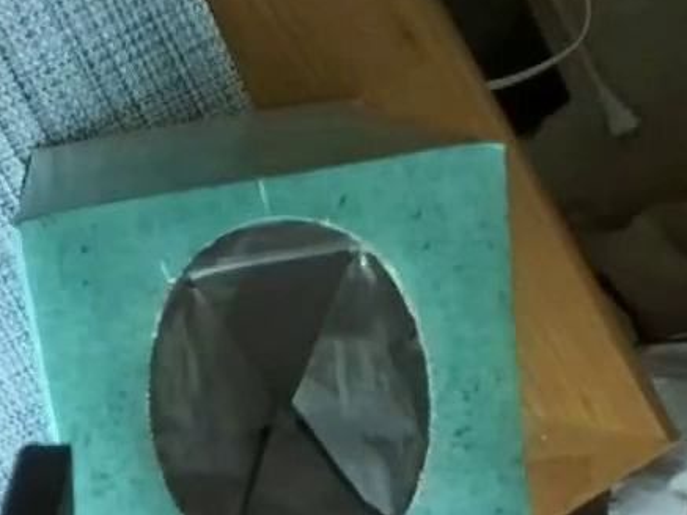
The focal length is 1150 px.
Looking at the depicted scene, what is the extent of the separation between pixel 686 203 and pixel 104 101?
0.86 metres

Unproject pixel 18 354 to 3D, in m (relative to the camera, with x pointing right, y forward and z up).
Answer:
(-0.110, 0.377, -0.032)

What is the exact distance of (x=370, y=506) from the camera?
0.28 meters

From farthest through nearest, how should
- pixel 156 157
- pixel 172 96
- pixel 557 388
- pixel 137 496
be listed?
pixel 557 388 > pixel 172 96 > pixel 156 157 > pixel 137 496

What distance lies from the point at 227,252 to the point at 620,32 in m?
0.90

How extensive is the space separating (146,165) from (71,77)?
0.283 feet

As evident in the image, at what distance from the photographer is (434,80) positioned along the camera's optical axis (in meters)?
0.40

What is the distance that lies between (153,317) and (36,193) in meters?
0.05

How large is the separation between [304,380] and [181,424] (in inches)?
1.19

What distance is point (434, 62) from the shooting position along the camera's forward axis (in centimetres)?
39.7

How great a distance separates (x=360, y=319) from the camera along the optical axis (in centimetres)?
26.8

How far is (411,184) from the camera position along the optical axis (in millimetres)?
265

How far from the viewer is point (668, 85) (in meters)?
1.11

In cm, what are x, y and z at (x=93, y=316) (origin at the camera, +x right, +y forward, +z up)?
(-5.6, 25.2, -1.3)

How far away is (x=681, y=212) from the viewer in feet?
3.48

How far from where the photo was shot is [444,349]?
272 mm

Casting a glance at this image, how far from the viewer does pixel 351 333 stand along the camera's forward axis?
0.27 metres

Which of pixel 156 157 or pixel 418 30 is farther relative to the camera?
pixel 418 30

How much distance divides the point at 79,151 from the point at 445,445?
0.14 metres

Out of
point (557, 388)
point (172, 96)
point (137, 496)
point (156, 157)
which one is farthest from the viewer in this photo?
point (557, 388)

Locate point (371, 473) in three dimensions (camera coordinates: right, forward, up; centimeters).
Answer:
(0.6, 27.4, -5.1)

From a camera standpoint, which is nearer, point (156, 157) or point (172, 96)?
point (156, 157)
